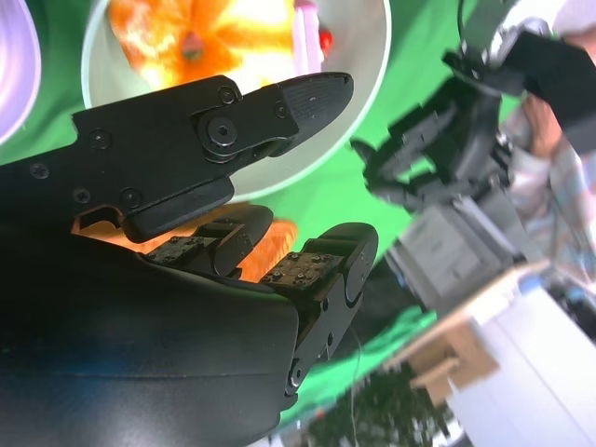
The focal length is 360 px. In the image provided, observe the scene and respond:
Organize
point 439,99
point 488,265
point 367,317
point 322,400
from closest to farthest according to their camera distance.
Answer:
point 439,99 → point 367,317 → point 322,400 → point 488,265

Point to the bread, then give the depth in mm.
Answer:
(191, 28), 203 mm

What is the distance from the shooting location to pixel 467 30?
405mm

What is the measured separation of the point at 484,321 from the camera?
2140 millimetres

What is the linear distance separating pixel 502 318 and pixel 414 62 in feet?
7.175

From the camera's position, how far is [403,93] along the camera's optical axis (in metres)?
0.441

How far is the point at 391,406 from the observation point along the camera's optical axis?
3.837 m

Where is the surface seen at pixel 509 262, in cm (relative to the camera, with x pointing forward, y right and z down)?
(189.1, 108.7, 21.0)

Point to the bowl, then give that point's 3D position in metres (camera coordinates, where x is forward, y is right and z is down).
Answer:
(358, 65), at (0.274, 0.042, -0.119)

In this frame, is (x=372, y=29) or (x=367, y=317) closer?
(x=372, y=29)

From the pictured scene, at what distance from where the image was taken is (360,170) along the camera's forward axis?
52.2 centimetres

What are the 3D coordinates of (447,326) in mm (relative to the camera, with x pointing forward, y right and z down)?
(2060, 824, 596)

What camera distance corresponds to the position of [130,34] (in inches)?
7.50

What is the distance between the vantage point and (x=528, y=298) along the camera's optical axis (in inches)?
80.75

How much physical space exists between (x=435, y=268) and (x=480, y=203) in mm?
459

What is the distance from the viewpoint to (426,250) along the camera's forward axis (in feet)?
7.213

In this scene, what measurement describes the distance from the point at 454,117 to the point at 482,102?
2.3 centimetres

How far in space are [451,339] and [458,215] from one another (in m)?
0.740

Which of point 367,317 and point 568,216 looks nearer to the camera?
point 568,216
